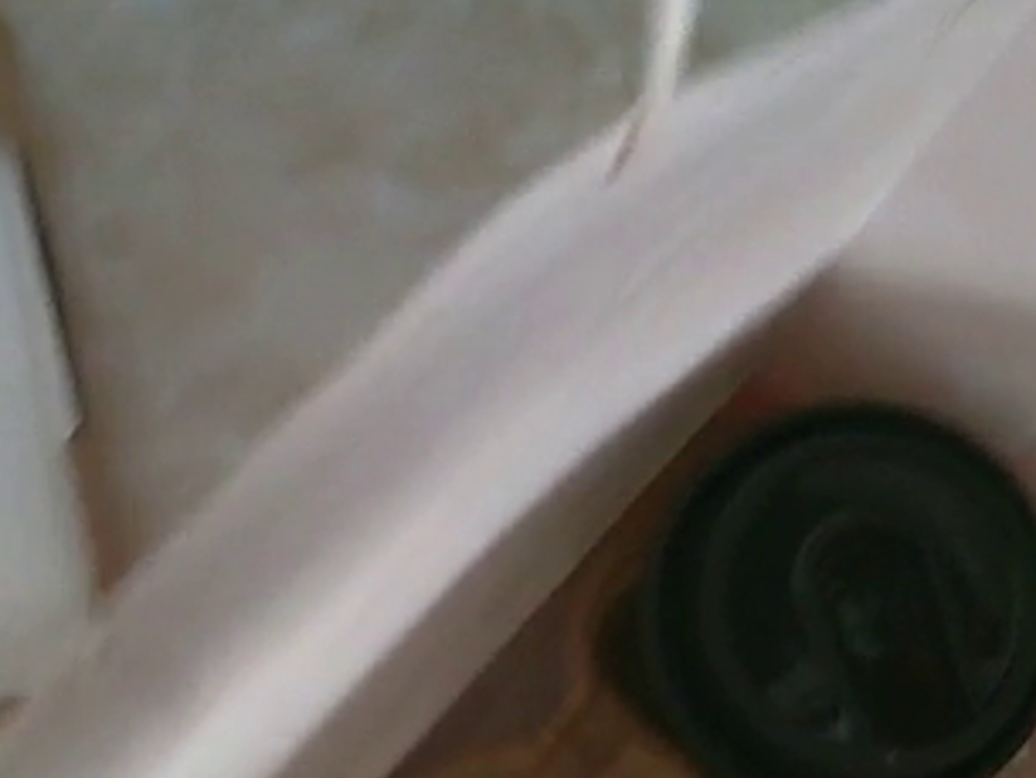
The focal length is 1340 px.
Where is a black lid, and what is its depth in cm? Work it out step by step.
Location: (844, 613)
Edge pixels: (706, 475), (997, 766)
Apparent size = √((997 − 706)² + (766 − 475)²) = 412 px
Actual size ≈ 8.0 cm
Depth = focal length × actual size / apparent size = 1340 × 8.0 / 412 = 26.0 cm
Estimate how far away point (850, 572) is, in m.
0.264
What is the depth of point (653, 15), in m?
0.412
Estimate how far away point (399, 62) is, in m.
0.401
